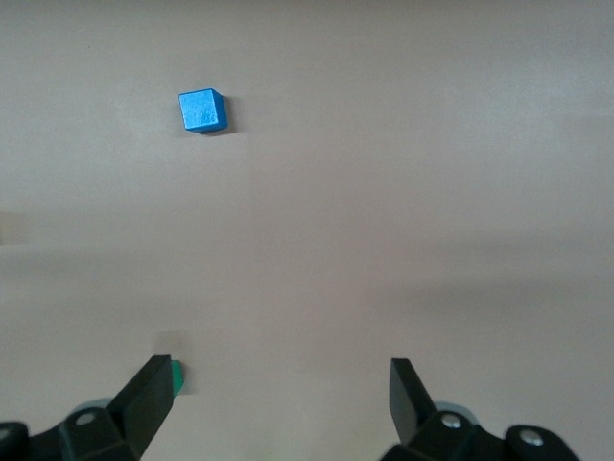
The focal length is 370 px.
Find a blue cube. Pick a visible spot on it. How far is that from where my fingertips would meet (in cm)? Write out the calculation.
Where the fingertips would meet: pixel (285, 367), depth ≈ 16.4 cm
Blue cube: pixel (202, 110), depth ≈ 50.6 cm
Ahead = object depth − fingertip depth = 50.6 − 16.4 = 34.2 cm
Right of the fingertips ≈ -13.5 cm
Down from the fingertips ≈ -22.5 cm
Straight-line distance = √(ahead² + right² + down²) = √(34.2² + (-13.5)² + (-22.5)²) = 43.1 cm
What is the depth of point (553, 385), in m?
0.614
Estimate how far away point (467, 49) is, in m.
0.524
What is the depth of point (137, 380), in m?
0.128
